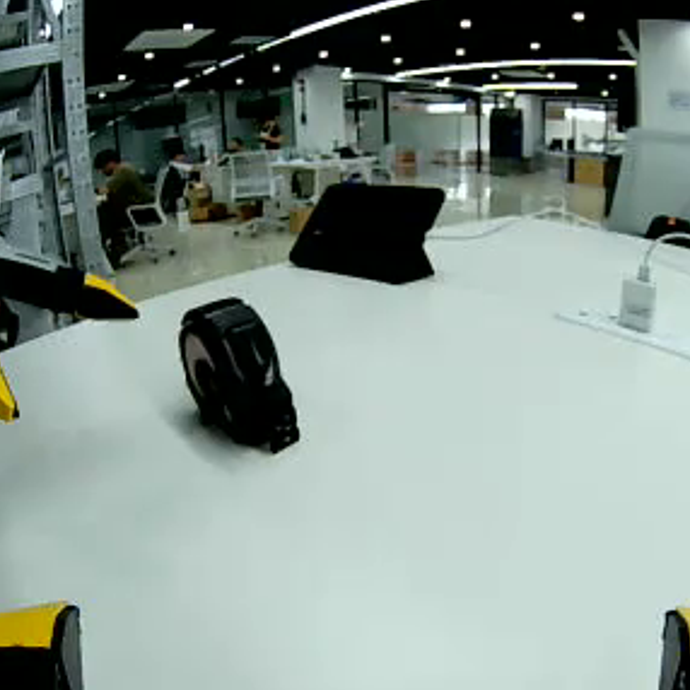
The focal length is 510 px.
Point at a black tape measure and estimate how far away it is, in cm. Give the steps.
Location: (235, 382)
Opposite edges: (211, 305), (256, 442)
Size in pixels = sqrt((256 - 211)^2 + (442 - 305)^2) = 144 px
Real size: about 9.7 cm
Depth = focal length * real size / size in pixels = 510 * 9.7 / 144 = 34.4 cm
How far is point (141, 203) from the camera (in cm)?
427.6
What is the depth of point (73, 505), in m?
0.272
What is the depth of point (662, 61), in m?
3.918
